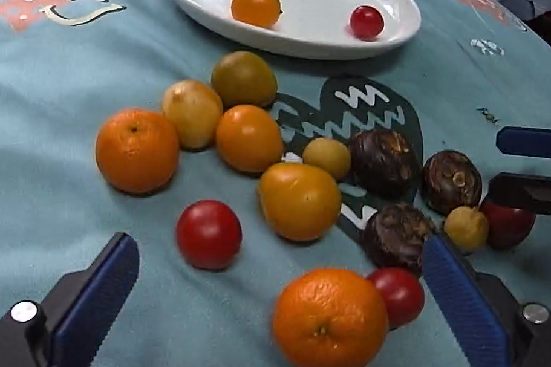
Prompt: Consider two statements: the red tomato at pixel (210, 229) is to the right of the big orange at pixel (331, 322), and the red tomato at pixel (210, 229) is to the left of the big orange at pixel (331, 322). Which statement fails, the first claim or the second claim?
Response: the first claim

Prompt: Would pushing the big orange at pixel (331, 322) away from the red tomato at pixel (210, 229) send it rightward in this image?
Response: yes

